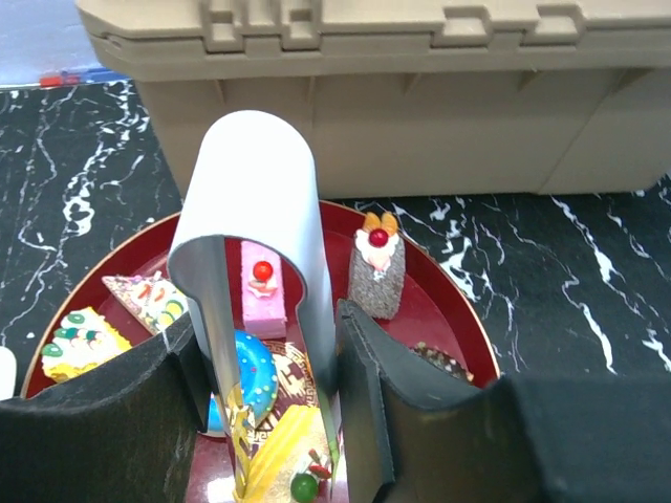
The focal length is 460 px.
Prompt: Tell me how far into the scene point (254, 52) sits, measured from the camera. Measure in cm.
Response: Roughly 23.3 cm from the viewpoint.

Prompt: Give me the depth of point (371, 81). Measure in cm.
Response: That's 28.1 cm.

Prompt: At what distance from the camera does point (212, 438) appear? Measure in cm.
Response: Depth: 27.7 cm.

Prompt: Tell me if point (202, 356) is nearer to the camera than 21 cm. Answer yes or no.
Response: yes

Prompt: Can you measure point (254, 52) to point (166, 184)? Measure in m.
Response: Around 0.203 m.

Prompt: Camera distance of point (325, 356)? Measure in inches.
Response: I'd estimate 4.6 in.

